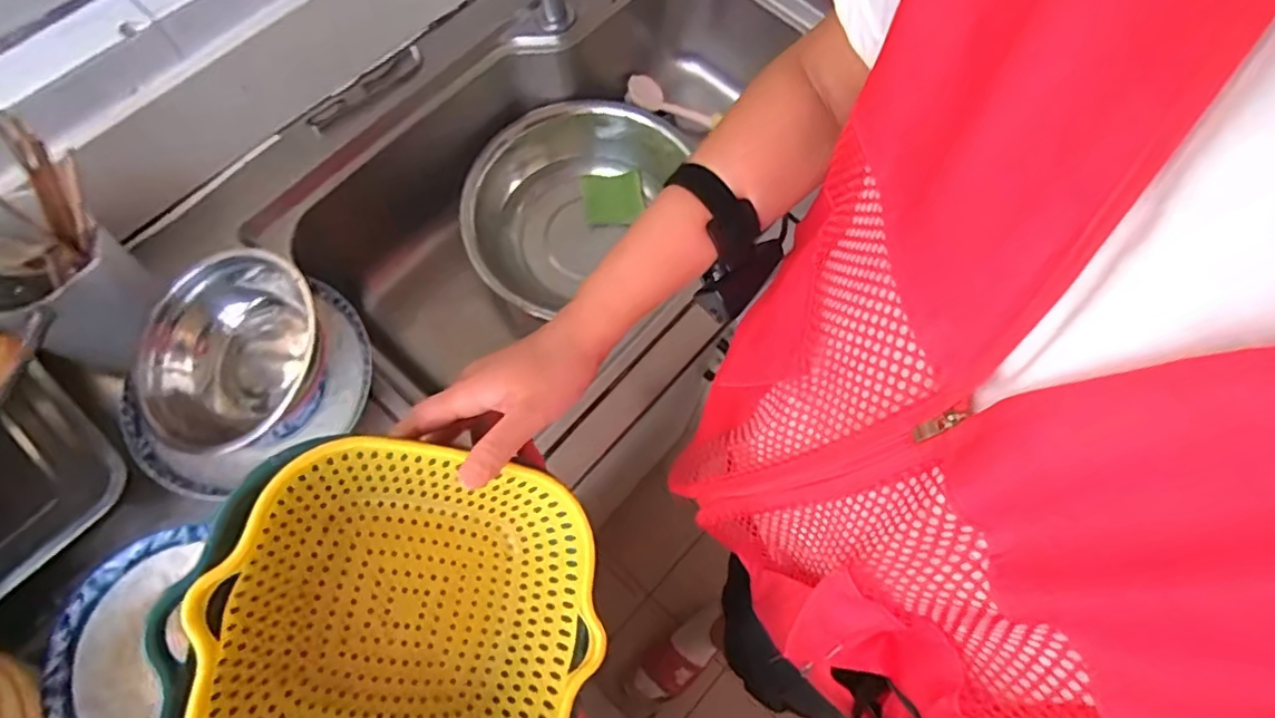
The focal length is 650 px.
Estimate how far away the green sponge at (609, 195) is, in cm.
98.5
